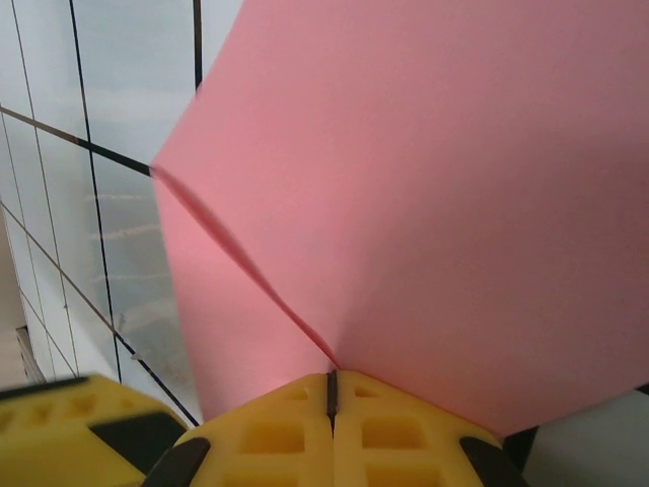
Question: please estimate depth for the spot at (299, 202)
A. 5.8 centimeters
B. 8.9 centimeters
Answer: B. 8.9 centimeters

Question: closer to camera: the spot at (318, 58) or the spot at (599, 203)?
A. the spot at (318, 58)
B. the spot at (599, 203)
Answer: B. the spot at (599, 203)

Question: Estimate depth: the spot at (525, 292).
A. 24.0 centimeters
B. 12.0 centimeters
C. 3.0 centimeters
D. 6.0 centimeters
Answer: D. 6.0 centimeters

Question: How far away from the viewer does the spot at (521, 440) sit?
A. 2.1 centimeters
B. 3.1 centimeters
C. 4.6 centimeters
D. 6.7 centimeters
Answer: D. 6.7 centimeters

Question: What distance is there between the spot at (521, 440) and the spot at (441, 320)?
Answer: 2.4 centimeters

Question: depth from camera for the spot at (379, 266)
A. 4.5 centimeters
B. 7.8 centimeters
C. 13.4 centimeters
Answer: B. 7.8 centimeters

